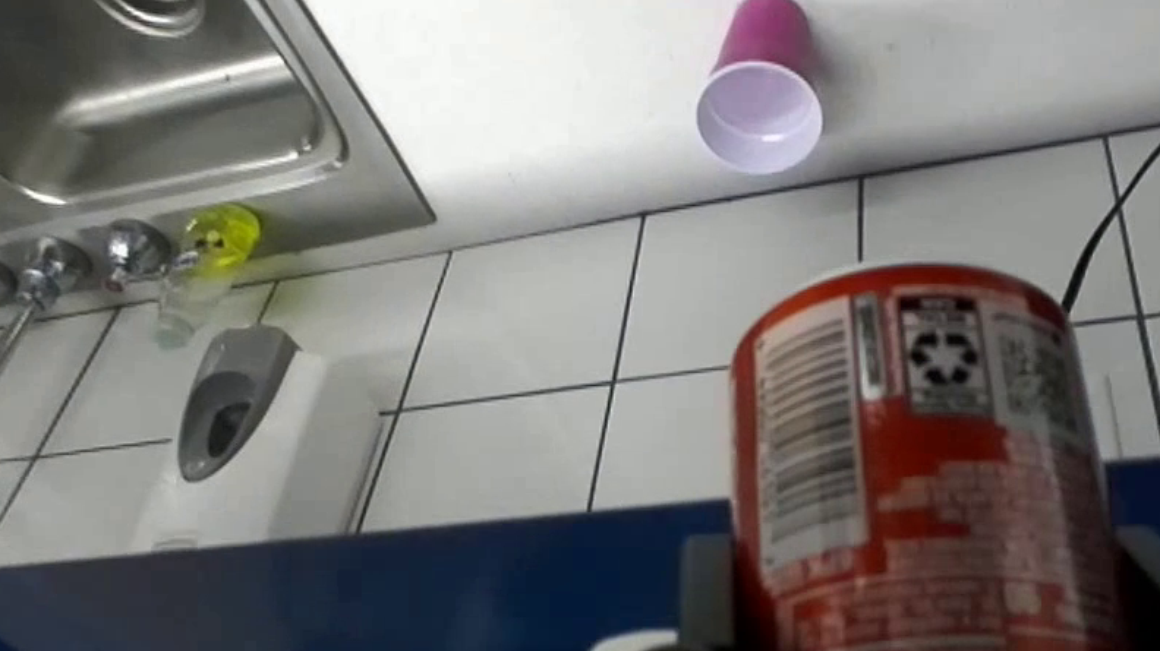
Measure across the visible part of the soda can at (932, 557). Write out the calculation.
Real span ~ 5.1 cm
Opposite edges: (739, 595), (1109, 524)
Span in pixels = sqrt((1109 - 739)**2 + (595 - 524)**2) = 377 px
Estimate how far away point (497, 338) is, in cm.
96.1
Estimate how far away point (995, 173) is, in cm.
89.9
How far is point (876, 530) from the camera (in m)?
0.137
